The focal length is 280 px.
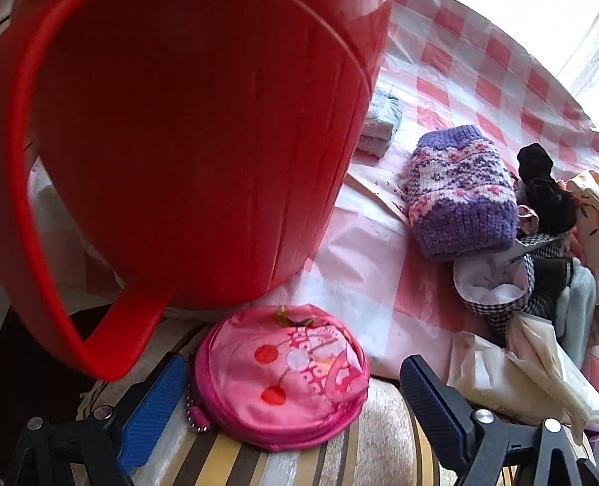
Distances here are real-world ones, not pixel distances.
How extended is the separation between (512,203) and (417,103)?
0.21 meters

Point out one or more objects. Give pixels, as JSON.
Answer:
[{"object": "round pink pouch", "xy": [284, 380]}, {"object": "purple knitted sock", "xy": [460, 190]}, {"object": "striped cushion", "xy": [278, 483]}, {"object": "red thermos jug", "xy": [189, 145]}]

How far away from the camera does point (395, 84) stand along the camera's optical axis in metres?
0.27

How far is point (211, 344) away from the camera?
3.58 inches

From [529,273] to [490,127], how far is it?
32.6 centimetres

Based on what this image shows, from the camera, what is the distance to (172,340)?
0.340ft

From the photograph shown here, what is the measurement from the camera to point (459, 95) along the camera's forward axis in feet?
1.07

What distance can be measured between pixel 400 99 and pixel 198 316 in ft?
0.90

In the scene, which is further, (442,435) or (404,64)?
(404,64)

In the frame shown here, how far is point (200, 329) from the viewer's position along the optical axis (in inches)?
4.27

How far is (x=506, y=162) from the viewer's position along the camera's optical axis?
264mm

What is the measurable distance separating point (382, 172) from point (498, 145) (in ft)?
0.82

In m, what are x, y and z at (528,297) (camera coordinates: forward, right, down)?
(0.094, 0.106, 0.021)

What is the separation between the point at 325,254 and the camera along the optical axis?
0.14 metres

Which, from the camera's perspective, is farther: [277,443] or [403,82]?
[403,82]

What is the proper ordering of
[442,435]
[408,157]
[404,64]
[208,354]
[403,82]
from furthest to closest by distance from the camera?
1. [404,64]
2. [403,82]
3. [408,157]
4. [208,354]
5. [442,435]

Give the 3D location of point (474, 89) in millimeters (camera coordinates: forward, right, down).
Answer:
(343, 287, -266)

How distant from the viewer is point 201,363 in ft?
0.28
